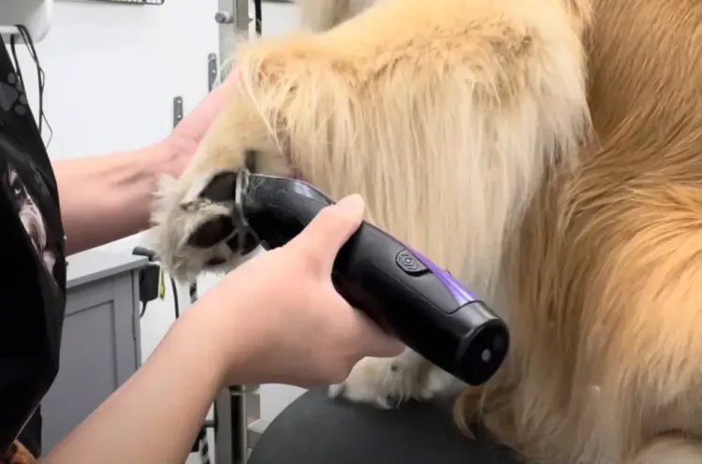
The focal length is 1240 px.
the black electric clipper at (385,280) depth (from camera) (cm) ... 65.5
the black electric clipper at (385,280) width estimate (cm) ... 4.1
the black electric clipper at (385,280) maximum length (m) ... 0.170
